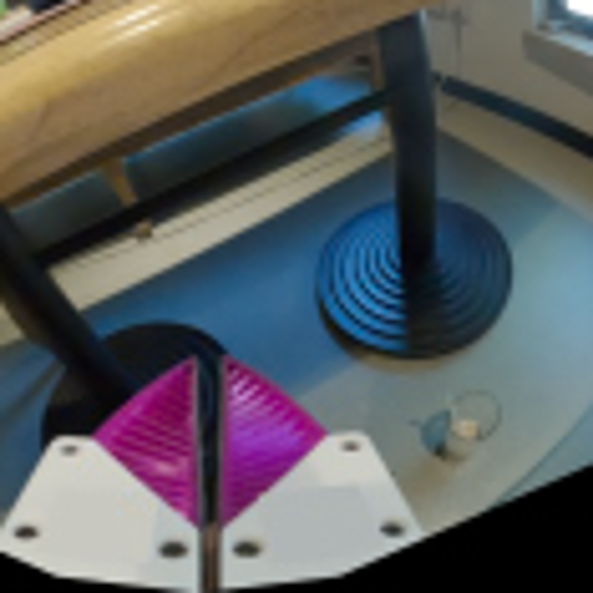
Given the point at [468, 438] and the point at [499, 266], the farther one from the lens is the point at [499, 266].
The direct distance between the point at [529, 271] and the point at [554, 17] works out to 77.9 cm.
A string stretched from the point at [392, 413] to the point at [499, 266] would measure 37.5 cm.
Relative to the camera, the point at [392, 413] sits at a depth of 77.4 cm.
